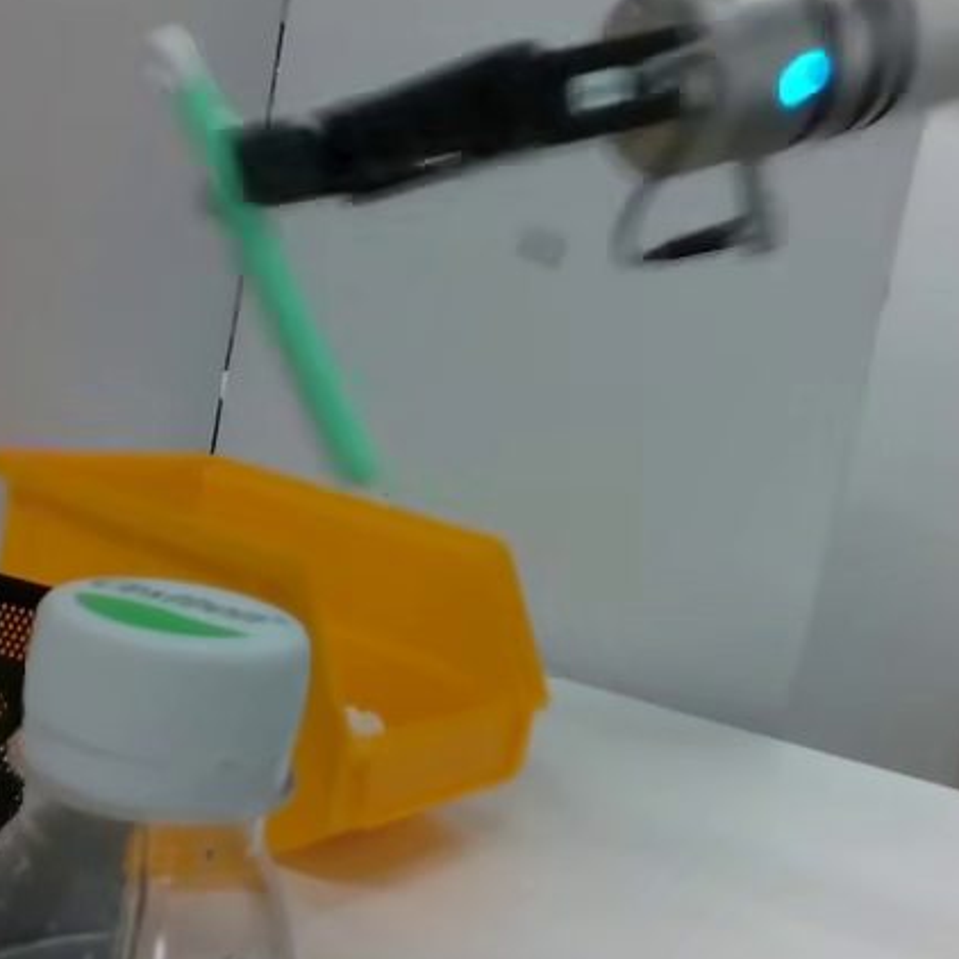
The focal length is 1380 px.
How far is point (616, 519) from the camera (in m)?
0.903
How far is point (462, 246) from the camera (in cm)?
92.8
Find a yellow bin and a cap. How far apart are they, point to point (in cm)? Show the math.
Yellow bin: pixel (410, 607), depth ≈ 64.0 cm
Cap: pixel (162, 687), depth ≈ 13.7 cm
Offset across the image ≈ 6.0 cm
Depth offset = 64.0 - 13.7 = 50.3 cm
Total distance = √(offset across the image² + depth offset²) = √(6.0² + 50.3²) = 50.7 cm
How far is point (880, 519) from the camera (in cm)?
258.5
